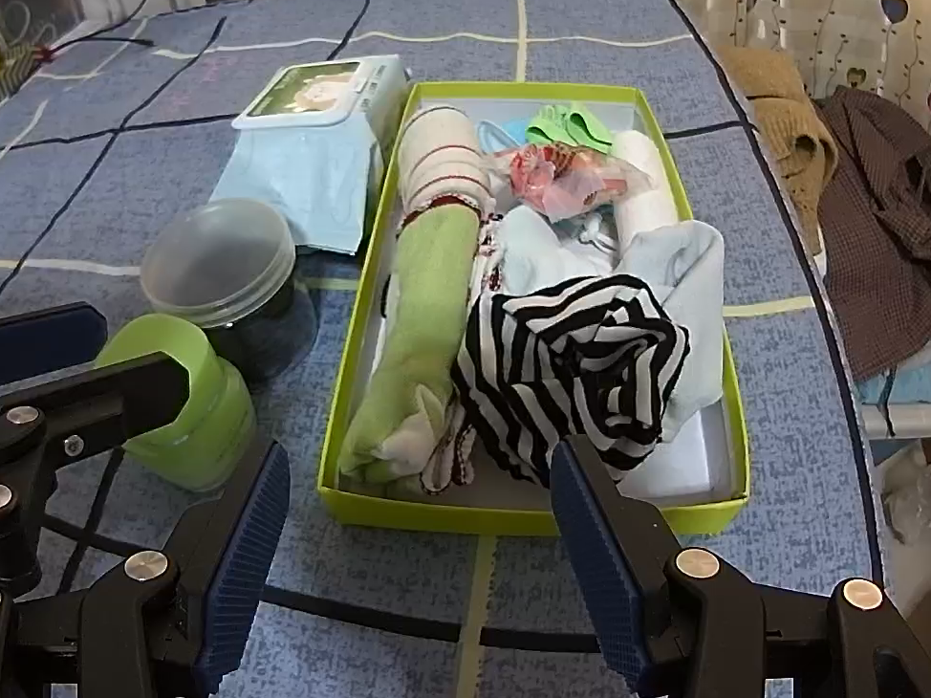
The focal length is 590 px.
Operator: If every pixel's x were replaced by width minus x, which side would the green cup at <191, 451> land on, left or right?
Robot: right
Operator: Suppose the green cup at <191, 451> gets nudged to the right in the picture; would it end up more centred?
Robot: yes
